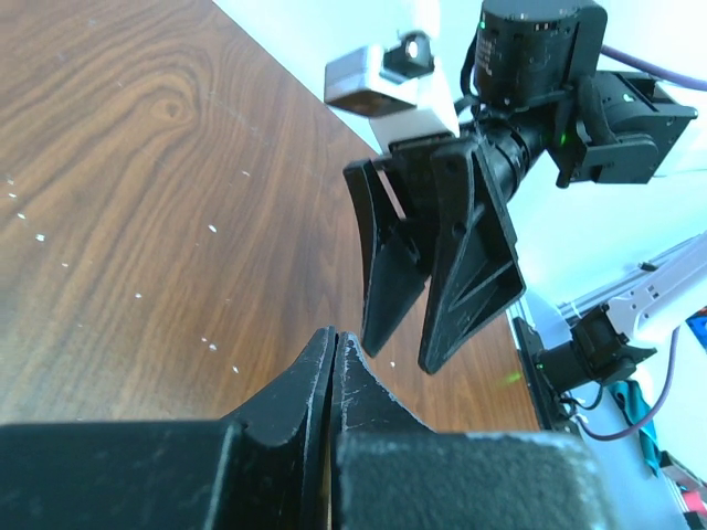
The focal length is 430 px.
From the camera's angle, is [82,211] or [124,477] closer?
[124,477]

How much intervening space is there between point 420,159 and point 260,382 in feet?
0.554

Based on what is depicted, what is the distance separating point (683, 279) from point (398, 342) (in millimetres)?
334

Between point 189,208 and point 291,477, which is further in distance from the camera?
point 189,208

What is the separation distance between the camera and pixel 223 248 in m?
0.312

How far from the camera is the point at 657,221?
80.8cm

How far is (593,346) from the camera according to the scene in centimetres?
57.1

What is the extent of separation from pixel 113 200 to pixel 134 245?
1.32 inches

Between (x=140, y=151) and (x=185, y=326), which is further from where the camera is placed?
(x=140, y=151)

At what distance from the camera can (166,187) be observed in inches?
11.89

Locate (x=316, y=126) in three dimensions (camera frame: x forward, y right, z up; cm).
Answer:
(54.6, -5.6, 18.1)

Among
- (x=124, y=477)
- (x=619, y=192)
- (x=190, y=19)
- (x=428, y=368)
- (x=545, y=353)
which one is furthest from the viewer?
(x=619, y=192)

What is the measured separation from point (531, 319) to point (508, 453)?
0.784 metres

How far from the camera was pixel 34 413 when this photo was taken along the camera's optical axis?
18.0cm

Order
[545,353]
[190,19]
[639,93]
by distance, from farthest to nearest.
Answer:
1. [545,353]
2. [190,19]
3. [639,93]

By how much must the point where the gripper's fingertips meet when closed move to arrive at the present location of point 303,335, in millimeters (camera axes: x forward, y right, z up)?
(176, -35, -26)

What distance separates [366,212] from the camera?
275mm

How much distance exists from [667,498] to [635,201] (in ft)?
1.829

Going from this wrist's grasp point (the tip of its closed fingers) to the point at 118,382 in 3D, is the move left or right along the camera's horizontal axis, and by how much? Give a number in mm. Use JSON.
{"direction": "left", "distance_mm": 111}

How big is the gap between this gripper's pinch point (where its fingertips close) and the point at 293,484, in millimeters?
98

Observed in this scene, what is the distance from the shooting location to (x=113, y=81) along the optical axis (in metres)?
0.319

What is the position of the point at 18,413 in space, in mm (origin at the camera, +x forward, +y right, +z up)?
(176, -141, -60)

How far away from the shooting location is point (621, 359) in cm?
55.1

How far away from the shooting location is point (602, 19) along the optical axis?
0.245 metres

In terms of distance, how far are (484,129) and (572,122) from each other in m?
0.063

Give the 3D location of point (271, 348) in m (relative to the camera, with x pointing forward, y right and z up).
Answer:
(0.295, -0.061, -0.055)

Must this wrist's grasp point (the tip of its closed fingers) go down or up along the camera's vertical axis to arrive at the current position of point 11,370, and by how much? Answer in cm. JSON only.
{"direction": "down", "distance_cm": 1.9}
